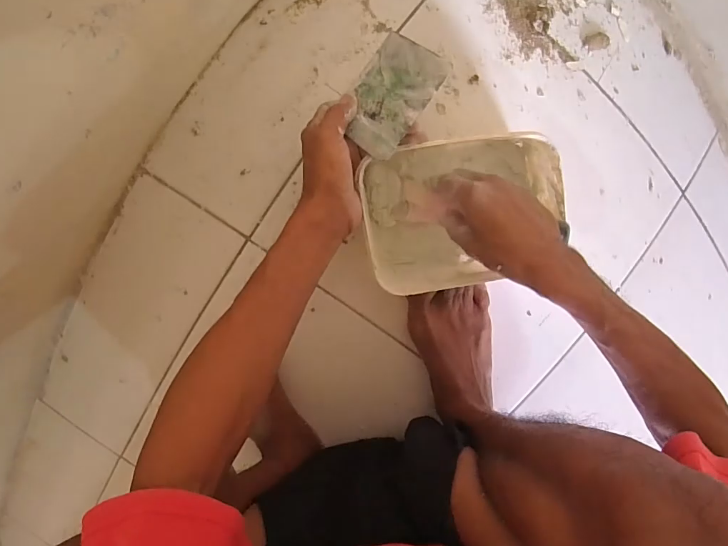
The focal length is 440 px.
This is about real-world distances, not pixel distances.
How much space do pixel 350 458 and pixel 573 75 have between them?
50.9 centimetres

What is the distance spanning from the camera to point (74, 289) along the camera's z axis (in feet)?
1.579

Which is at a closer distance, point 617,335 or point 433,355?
point 617,335

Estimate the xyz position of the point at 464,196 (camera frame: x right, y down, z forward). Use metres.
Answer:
(0.081, -0.062, 0.345)

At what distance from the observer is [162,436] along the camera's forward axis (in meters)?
0.255

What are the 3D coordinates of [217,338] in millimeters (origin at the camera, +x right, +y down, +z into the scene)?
(-101, 44, 290)

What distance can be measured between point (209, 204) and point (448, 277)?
26.9 centimetres

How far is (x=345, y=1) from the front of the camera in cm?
41.7

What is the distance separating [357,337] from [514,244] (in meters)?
0.253

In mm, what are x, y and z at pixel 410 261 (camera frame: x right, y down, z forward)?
(50, -13, 482)

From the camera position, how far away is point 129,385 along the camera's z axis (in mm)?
523

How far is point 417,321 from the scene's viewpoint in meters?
0.482

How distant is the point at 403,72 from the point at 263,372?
0.271m

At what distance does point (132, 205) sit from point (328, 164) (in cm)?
26.5

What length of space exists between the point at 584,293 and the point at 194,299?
0.416m

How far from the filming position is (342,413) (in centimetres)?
53.7

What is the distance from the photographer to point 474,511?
265 mm

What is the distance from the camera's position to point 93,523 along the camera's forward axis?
0.680 ft

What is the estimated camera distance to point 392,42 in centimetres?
36.0

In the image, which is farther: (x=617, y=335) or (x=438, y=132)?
(x=438, y=132)
